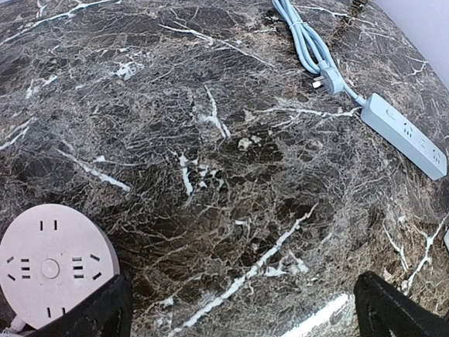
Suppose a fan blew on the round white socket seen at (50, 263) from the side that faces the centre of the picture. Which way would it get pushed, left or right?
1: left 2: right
1: left
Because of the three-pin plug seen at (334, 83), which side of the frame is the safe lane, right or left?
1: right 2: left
2: left
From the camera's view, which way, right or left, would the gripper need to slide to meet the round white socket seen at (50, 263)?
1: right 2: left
2: left
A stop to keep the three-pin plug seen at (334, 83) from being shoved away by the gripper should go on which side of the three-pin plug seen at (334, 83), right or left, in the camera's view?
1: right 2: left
1: right
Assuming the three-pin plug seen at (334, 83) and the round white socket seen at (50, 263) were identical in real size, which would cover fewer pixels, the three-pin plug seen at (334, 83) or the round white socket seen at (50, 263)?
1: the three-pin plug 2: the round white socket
1: the three-pin plug
